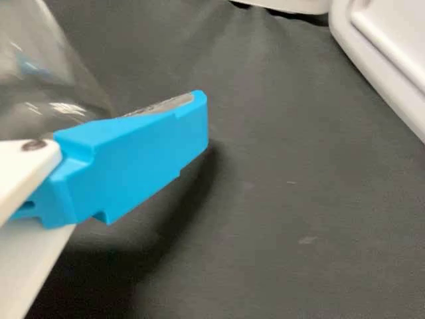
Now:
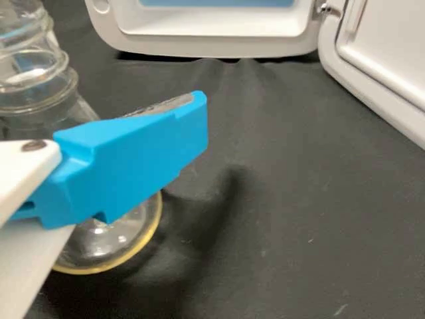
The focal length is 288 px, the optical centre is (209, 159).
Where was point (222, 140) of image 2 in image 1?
[221, 86]
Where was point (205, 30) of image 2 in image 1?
out of view
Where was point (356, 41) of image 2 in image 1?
[371, 8]
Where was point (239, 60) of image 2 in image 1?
[250, 7]
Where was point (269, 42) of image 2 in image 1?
out of view
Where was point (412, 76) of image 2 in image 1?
[417, 55]
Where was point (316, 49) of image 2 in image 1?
[328, 11]
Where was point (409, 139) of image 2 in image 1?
[398, 117]
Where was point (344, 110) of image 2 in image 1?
[344, 79]
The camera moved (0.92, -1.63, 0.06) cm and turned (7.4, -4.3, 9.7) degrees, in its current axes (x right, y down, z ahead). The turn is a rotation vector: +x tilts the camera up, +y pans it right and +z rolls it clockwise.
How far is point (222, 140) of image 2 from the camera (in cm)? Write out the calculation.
Same point in image 1: (221, 86)
Lens distortion: small
With the camera's turn undone = (221, 86) rotated by (-7.4, 4.3, -9.7) degrees = (233, 121)
Disparity in y = 121 - 140 = -19 px
Pixels from centre = 121 - 159 = -38 px
Depth = (focal length * move down - pixels from centre * move ahead) / disparity = (288 * (-1.63) - (-38) * 0.06) / (-19) = (-469.44 - (-2.28)) / (-19) = -467.16 / (-19) = 24.6 cm
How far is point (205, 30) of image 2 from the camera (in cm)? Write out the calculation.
Same point in image 1: out of view, so can't triangulate
Depth by eye: about 33.9 cm
